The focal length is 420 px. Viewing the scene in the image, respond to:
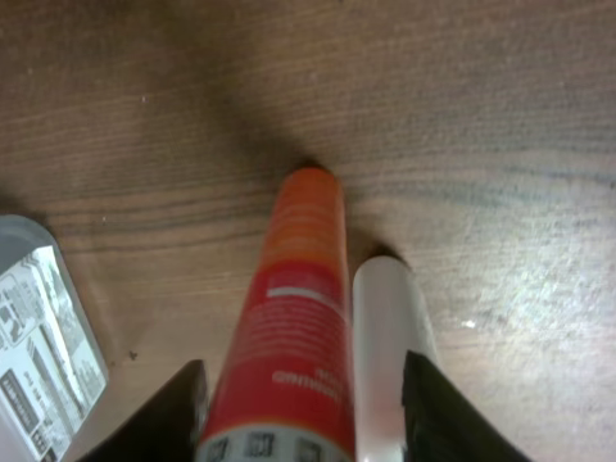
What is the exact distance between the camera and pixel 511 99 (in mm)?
156

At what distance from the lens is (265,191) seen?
17.9 centimetres

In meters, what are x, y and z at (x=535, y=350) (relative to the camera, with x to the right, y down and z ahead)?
(0.110, 0.058, 0.205)

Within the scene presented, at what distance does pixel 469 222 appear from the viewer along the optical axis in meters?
0.179

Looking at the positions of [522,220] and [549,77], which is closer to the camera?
[549,77]

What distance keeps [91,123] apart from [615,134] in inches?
8.13

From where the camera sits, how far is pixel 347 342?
0.313 ft

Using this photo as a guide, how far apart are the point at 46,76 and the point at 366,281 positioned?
15.7 cm

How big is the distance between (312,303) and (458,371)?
150 millimetres

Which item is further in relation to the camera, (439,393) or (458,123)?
(458,123)

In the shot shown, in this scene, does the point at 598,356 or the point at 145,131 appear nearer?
the point at 145,131

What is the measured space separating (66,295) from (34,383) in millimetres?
43

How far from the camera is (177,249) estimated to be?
0.195 meters

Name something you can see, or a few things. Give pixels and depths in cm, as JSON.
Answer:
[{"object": "orange tube", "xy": [286, 295], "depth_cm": 9.8}]

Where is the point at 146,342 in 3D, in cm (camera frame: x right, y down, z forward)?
(-8.8, 6.1, 22.3)

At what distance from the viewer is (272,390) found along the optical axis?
0.238 ft

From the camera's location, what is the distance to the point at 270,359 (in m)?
0.079

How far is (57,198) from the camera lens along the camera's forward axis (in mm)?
188
